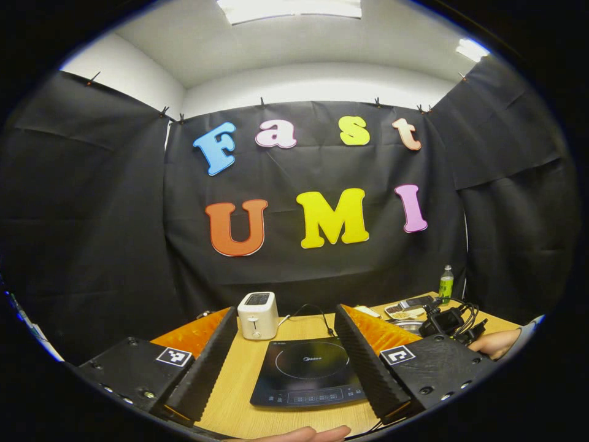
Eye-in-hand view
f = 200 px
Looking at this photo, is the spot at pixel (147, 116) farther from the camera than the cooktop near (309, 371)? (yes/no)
Yes.

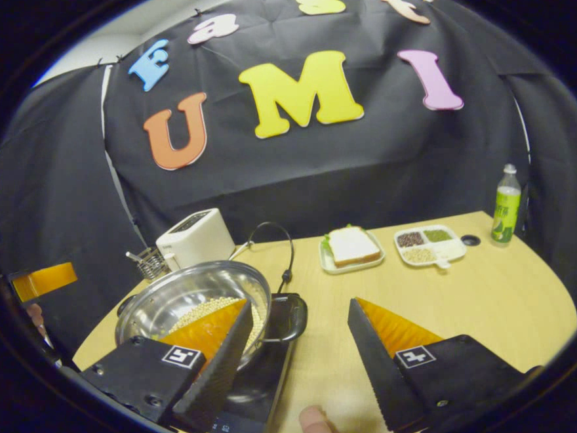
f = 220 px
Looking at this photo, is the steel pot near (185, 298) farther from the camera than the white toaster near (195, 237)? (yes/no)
No.

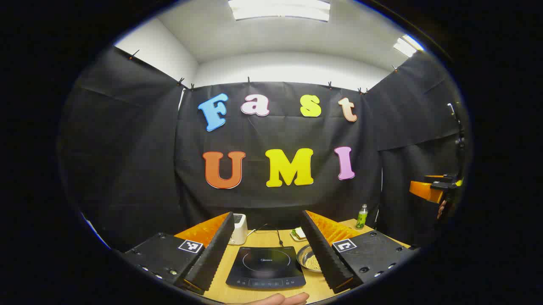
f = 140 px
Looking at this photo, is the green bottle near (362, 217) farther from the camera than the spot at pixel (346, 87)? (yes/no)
No.

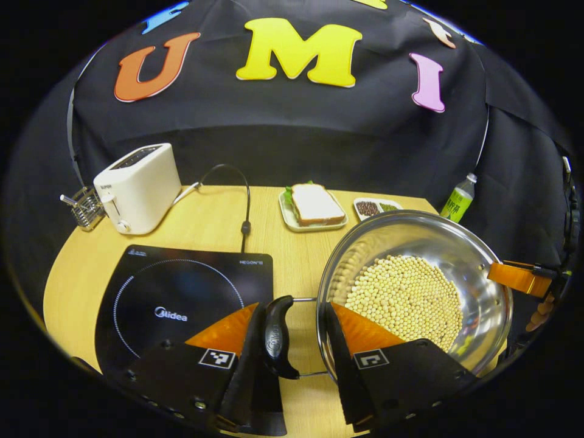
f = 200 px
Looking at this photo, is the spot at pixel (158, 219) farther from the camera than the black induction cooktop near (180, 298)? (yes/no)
Yes.

